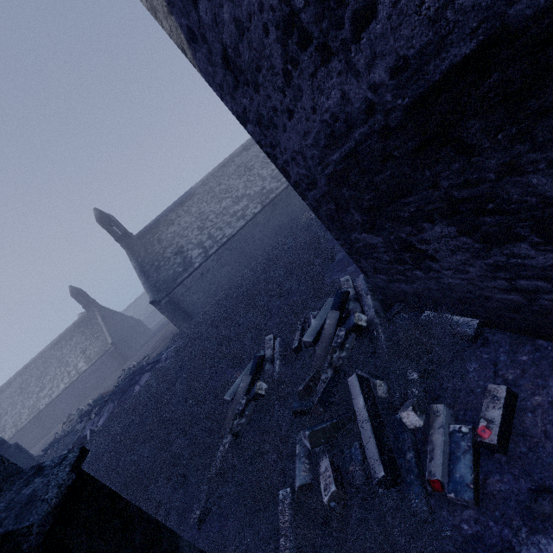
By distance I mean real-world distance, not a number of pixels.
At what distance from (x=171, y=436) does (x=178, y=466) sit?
1.35m

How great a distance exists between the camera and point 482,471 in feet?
6.90

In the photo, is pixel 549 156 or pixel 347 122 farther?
pixel 347 122

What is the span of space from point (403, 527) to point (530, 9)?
9.94 feet

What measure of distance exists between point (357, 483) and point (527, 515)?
1101mm

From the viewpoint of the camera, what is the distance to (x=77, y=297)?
39750 millimetres

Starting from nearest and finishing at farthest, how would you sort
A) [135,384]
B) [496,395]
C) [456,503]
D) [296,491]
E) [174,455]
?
[456,503] → [496,395] → [296,491] → [174,455] → [135,384]

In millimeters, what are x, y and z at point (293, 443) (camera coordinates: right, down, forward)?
(200, 1982, 3277)

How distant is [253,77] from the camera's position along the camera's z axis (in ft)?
9.36

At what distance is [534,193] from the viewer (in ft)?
5.38

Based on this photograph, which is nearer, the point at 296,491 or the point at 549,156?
the point at 549,156

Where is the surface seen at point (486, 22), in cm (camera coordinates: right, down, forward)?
(95, -115, 125)

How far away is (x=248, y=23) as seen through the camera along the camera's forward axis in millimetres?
2352

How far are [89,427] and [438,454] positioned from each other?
17907 mm

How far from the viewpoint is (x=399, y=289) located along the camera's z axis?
152 inches

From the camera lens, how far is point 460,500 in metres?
2.02

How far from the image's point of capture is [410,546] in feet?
6.16

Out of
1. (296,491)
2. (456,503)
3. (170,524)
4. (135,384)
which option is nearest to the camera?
(456,503)

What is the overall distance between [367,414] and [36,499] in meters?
2.52

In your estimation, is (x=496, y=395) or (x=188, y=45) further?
(x=188, y=45)

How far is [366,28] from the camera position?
5.38ft

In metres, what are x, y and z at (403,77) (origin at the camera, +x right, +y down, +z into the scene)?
(0.78, -1.22, 1.69)

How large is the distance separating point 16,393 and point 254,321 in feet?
156
